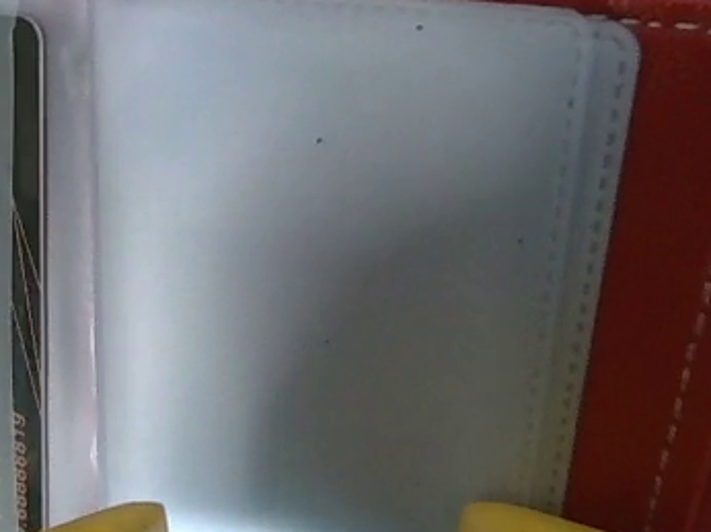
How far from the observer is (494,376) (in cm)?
8.9

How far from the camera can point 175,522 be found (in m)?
0.112

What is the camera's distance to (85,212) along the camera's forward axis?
10.6 cm

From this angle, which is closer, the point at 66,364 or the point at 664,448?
the point at 664,448

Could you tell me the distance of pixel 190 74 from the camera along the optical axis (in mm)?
94

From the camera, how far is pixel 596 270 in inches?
3.24

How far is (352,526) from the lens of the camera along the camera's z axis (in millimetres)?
101

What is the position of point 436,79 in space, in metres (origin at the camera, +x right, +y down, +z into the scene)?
(0.008, -0.019, 0.083)

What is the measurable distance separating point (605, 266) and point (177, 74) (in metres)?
0.053

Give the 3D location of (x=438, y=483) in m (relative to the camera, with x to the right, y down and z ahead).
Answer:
(0.010, 0.025, 0.095)

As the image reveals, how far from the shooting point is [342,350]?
95mm

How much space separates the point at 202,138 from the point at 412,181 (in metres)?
0.026

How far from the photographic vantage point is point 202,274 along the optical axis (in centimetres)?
10.0

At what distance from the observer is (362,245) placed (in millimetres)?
90

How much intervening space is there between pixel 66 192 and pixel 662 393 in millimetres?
77

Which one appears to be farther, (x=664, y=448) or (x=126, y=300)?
(x=126, y=300)

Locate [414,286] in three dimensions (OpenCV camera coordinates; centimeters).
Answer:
(0.6, 0.2, 8.9)

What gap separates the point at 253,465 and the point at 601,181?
56 millimetres
